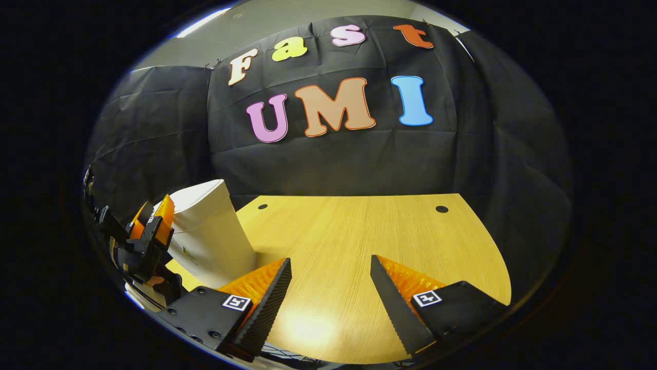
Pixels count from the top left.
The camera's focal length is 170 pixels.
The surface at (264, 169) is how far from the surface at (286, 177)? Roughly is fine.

6 inches.

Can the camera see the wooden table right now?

Yes.

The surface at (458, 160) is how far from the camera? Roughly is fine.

23 inches.

